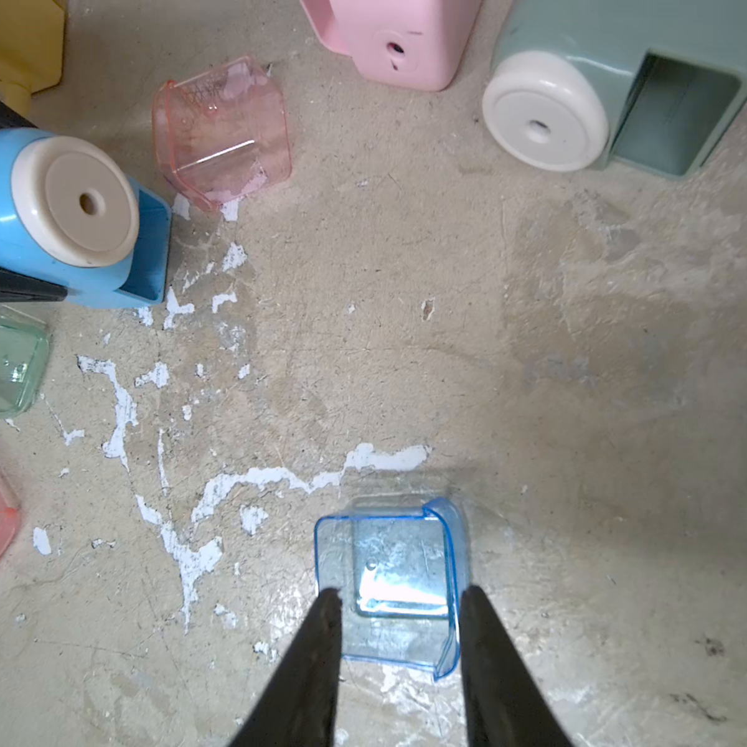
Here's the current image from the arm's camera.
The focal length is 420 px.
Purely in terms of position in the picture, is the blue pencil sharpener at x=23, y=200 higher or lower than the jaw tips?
higher

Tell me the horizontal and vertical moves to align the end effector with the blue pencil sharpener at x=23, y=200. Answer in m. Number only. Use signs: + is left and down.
[0.14, -0.07]

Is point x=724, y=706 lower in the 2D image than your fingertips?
yes

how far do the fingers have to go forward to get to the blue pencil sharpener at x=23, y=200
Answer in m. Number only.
0.11

